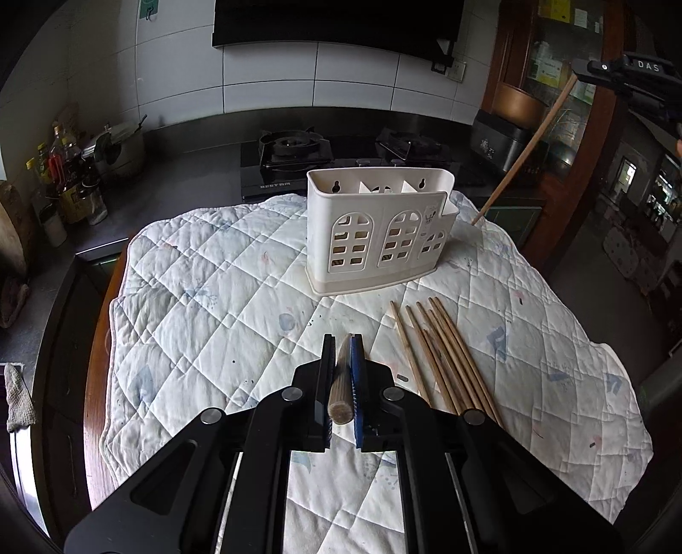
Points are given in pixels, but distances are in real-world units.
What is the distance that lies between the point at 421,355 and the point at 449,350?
36 mm

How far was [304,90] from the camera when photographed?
2.510ft

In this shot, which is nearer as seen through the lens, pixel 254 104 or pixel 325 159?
pixel 325 159

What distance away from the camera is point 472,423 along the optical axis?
0.183 ft

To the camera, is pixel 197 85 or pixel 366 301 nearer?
pixel 366 301

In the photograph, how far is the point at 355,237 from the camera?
0.907ft

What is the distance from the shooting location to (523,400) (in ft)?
0.785

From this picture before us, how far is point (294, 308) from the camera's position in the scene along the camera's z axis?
0.310 metres

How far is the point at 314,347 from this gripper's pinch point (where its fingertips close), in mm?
155

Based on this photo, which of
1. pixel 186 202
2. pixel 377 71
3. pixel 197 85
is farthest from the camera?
pixel 377 71

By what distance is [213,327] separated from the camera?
280mm

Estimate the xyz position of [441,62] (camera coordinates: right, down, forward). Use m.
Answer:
(0.387, -0.845, 0.726)

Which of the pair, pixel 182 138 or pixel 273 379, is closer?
pixel 273 379

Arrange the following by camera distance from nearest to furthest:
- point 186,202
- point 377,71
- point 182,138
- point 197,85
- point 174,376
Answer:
point 174,376 < point 186,202 < point 197,85 < point 182,138 < point 377,71

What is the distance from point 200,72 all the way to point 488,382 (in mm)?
1083

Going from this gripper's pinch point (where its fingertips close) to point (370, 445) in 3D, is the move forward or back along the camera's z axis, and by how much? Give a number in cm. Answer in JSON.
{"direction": "back", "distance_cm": 6.7}

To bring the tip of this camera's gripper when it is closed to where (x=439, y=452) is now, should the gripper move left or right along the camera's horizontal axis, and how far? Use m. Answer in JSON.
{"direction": "right", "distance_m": 0.022}

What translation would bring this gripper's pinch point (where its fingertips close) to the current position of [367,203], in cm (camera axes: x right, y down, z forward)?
(2.3, -10.5, 11.3)

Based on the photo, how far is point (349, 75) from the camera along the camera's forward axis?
2.511ft

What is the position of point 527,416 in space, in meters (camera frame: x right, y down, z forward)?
(0.221, 0.169, 0.225)

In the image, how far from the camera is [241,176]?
1.945 ft

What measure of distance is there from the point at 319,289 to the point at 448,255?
228 mm

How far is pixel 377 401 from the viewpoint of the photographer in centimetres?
7.2

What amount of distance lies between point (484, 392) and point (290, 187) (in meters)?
0.536

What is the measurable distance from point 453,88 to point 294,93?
714mm

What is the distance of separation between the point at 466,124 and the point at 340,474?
1390 millimetres

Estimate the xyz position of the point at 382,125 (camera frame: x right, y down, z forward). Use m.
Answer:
(0.155, -0.610, 0.936)
